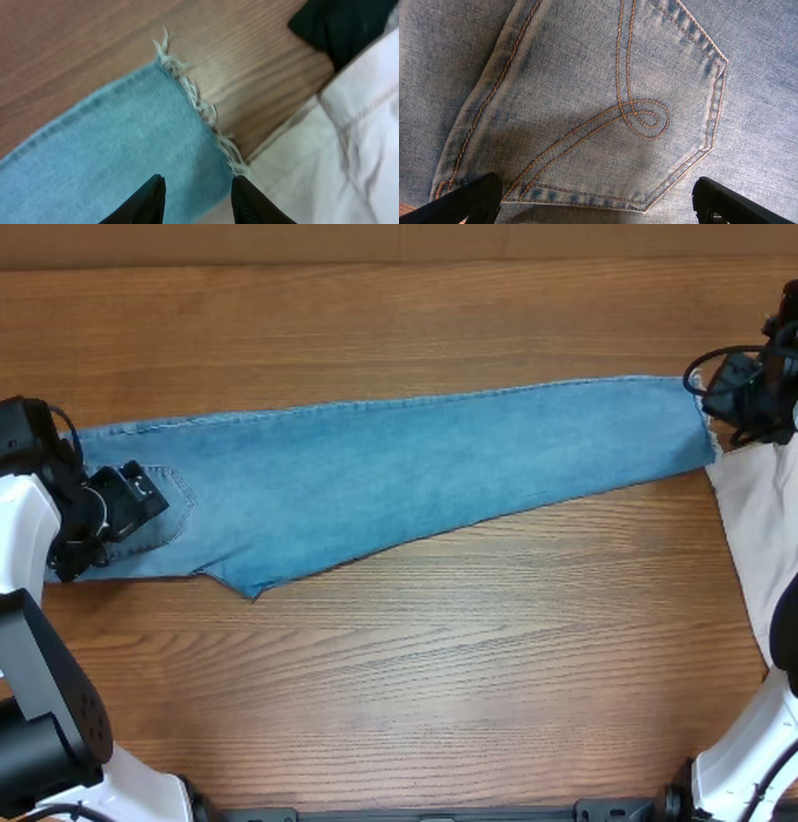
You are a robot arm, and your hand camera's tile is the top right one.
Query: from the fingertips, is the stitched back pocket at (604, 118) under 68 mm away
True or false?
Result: True.
